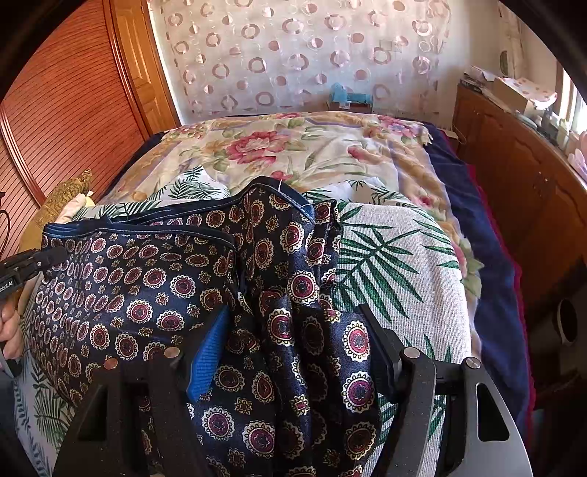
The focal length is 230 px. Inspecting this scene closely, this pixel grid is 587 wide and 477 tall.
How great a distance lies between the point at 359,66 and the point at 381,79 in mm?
184

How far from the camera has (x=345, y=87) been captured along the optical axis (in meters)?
1.341

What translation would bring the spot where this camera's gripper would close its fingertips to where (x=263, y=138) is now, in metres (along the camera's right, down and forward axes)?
(-0.129, -0.539, 0.796)

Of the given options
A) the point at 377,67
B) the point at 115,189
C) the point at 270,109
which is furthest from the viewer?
the point at 270,109

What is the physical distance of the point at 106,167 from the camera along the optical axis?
750mm

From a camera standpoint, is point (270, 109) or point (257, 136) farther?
point (270, 109)

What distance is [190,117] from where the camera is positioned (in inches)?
67.64

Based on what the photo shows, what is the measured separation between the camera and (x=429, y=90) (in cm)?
114.7

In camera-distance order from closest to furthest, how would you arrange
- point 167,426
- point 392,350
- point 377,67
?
point 167,426 → point 392,350 → point 377,67

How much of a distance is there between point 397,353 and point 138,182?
103.4 centimetres

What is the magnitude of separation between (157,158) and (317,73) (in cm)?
126.9

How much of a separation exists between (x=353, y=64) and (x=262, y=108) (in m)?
0.811

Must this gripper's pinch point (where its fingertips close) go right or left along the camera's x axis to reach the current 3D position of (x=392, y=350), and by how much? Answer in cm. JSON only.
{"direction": "right", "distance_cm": 3.8}

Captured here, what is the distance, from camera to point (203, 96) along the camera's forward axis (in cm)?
153.9

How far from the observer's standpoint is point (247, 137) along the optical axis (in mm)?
953

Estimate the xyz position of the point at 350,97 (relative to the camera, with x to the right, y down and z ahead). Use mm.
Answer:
(422, -1124, 1348)

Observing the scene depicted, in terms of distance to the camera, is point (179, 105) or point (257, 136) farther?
point (179, 105)

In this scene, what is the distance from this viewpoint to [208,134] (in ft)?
3.367

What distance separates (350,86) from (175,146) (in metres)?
1.291

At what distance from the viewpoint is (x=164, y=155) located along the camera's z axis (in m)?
0.897

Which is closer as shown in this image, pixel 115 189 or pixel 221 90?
pixel 115 189

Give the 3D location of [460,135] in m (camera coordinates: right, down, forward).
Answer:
(1.227, -0.844, 1.162)

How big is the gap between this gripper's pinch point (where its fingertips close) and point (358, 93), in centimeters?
179.3

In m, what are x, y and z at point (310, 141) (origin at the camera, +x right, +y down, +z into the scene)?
(0.074, -0.455, 0.869)

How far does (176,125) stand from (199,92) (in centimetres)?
38.8

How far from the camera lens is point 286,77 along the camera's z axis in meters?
1.359

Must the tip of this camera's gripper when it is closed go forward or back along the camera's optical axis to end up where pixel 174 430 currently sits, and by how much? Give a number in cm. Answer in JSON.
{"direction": "back", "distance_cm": 8.9}
